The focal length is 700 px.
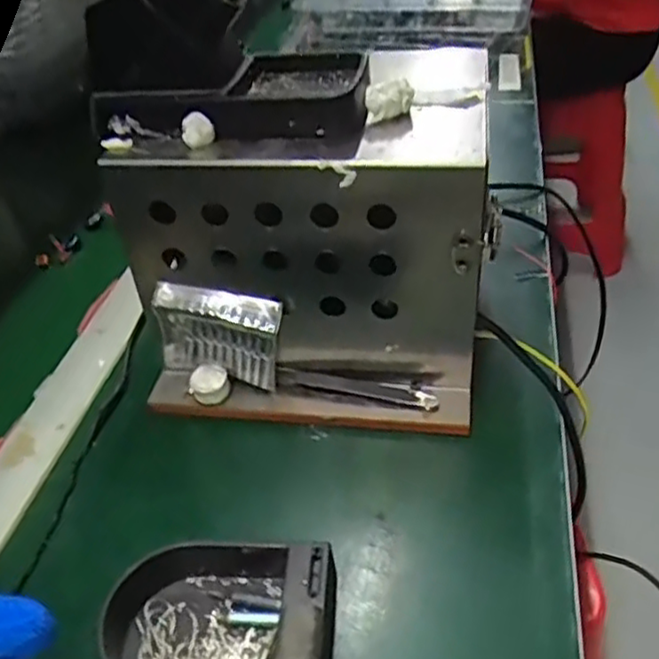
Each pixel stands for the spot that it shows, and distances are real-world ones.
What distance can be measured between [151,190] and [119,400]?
0.147 meters

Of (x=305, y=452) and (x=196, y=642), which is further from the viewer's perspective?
(x=305, y=452)

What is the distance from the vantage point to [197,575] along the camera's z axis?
348 millimetres

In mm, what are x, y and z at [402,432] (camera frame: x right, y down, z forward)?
(44, 62, 415)

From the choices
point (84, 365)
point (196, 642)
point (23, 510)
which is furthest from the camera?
point (84, 365)

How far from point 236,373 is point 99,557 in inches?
5.15

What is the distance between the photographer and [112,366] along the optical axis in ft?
1.549

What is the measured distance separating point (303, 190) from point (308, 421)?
0.144 metres

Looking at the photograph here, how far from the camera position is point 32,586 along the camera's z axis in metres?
0.354

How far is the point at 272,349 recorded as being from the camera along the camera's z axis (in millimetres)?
409

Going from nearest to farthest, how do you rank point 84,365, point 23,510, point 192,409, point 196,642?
point 196,642
point 23,510
point 192,409
point 84,365

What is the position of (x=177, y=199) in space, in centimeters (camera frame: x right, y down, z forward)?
(-8.1, -6.9, 37.1)

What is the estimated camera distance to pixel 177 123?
14.70 inches

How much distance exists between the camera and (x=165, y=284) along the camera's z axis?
40.6 centimetres

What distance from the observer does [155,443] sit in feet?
1.376

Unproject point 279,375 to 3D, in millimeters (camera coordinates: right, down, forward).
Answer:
(-31, 29, 437)

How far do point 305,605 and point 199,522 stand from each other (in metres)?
0.104

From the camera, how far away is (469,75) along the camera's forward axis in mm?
429

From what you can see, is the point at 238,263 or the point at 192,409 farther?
the point at 192,409

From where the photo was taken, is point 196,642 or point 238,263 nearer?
point 196,642

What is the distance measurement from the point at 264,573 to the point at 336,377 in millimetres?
131

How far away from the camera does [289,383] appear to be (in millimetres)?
432

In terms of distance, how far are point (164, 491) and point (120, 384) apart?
0.309 ft
